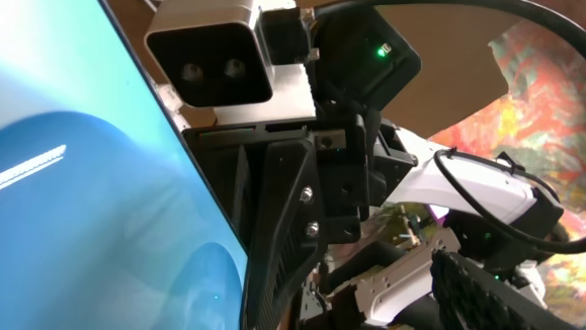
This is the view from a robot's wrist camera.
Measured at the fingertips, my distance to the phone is 5cm.
